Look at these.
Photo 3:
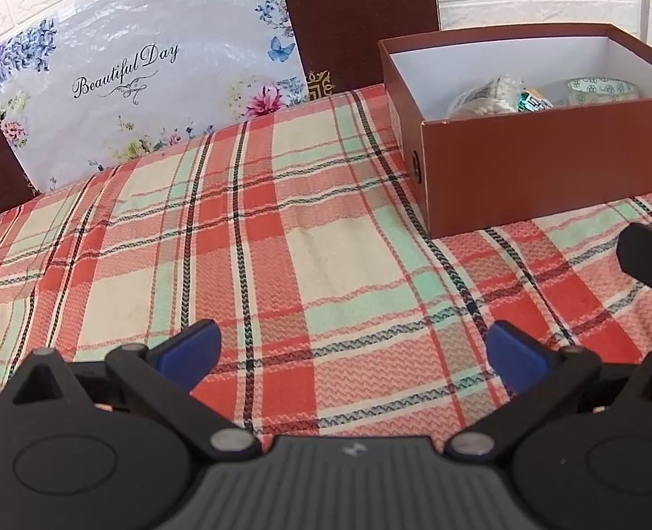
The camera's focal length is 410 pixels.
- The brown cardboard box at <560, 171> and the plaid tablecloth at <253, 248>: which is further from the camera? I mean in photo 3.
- the plaid tablecloth
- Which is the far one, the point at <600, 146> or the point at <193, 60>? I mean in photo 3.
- the point at <193, 60>
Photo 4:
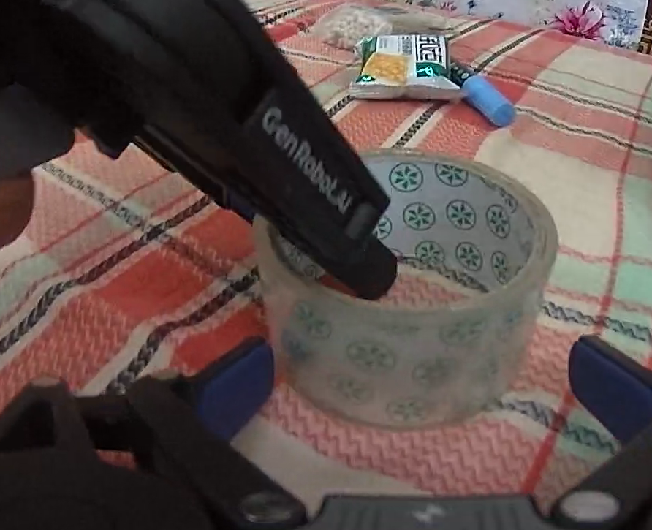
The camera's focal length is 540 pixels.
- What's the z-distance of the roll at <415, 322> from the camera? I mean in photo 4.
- about 11.7 cm
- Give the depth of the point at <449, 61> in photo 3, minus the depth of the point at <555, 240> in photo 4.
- 22.5 cm
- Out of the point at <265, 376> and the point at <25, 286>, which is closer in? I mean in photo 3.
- the point at <265, 376>
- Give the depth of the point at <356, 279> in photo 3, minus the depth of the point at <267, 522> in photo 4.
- 23.0 cm
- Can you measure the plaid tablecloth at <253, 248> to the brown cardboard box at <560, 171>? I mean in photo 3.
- about 24.7 cm
